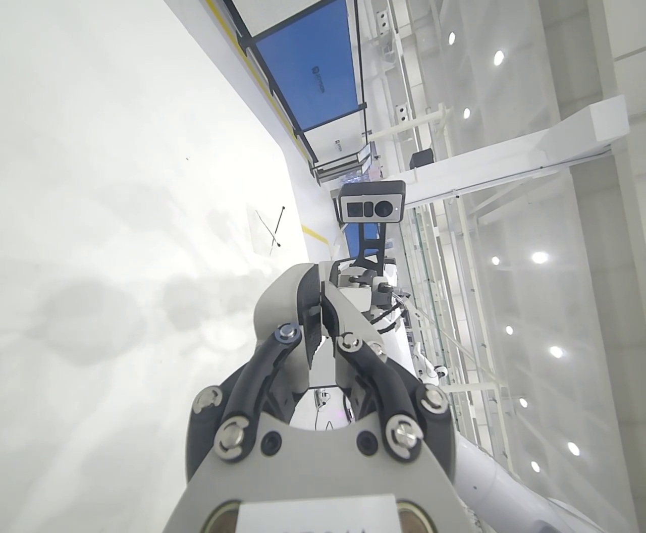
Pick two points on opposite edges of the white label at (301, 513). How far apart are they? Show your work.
Real span ~ 3.4 cm
Endpoints: (238, 513), (397, 513)
Apparent span = 397 - 238 = 159 px
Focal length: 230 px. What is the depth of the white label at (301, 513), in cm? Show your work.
Depth = focal length * real span / apparent span = 230 * 3.4 / 159 = 4.9 cm
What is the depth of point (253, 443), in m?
0.06
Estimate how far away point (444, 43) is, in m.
3.31
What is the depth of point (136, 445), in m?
0.17
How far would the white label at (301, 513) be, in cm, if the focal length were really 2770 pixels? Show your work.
Depth = focal length * real span / apparent span = 2770 * 3.4 / 159 = 59.2 cm
